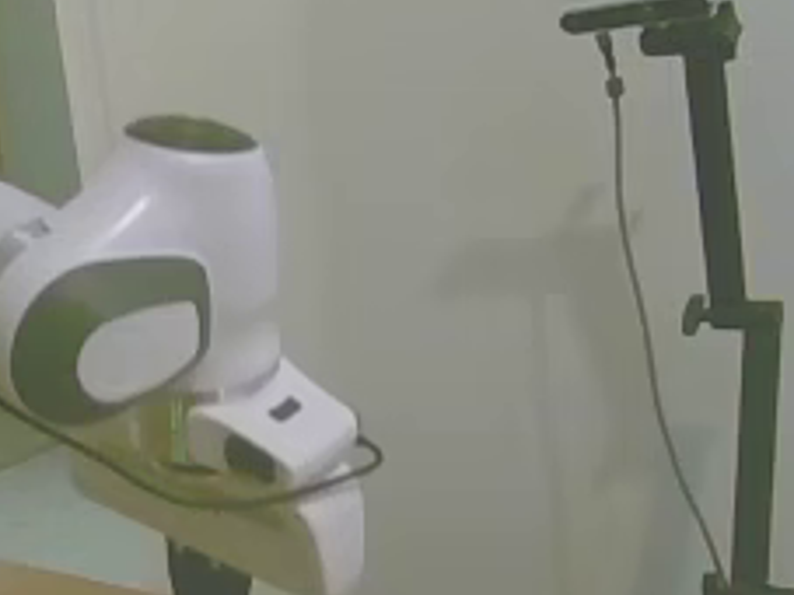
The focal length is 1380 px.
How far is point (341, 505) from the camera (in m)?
0.735
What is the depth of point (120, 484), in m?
0.826
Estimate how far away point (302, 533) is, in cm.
72.9
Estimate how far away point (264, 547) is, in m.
0.763
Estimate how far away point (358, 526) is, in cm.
75.0
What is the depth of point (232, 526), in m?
0.774
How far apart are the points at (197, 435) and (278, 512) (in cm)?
6.4
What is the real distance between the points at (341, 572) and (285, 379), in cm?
10.9
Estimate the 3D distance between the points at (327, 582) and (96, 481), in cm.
17.3
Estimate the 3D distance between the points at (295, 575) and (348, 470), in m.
0.065
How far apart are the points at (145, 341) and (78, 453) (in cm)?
20.3
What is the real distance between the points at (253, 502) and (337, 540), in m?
0.052
